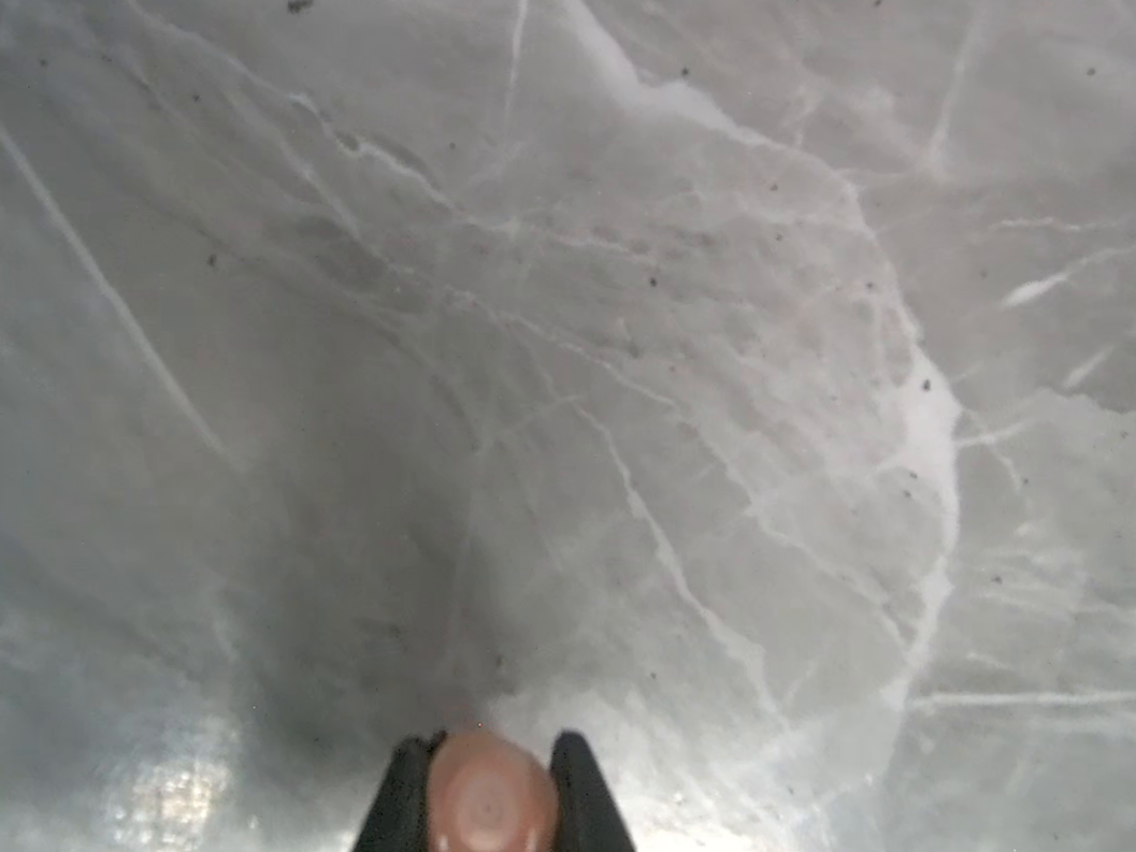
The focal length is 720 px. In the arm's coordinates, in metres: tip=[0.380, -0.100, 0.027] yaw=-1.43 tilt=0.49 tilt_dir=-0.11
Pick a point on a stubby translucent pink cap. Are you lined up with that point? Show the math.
Stubby translucent pink cap: at (486, 828)
Spot straight below the gripper: (504, 771)
Error right in the picture ~ -0.004 m
Error up in the picture ~ 0.002 m
Picture right, in the arm's axes = (cos(yaw), sin(yaw)) = (cos(-1.43), sin(-1.43)) = (0.140, -0.990)
Picture up, in the arm's axes = (-sin(yaw), cos(yaw)) = (0.990, 0.140)
Move = error right * picture right + error up * picture up = -0.004 * (0.140, -0.990) + 0.002 * (0.990, 0.140) = (0.001, 0.004) m
New position = tip + move = (0.380, -0.100) + (0.001, 0.004) = (0.381, -0.096) m
Length of the move = sqrt(0.001**2 + 0.004**2) = 0.004 m
Lined up (within 0.02 m)? 0.004 < 0.02, so yes
